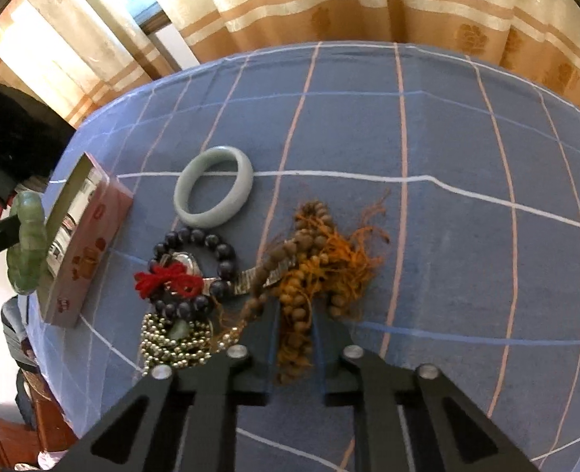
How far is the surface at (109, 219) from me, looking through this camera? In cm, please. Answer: The depth is 21.1cm.
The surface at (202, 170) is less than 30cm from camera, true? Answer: yes
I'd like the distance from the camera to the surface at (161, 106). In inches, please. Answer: The depth is 11.1in.
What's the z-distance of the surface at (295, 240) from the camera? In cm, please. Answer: Estimated at 12.8cm.
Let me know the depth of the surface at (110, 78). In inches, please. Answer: Approximately 21.7in.
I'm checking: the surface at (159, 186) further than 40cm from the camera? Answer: no
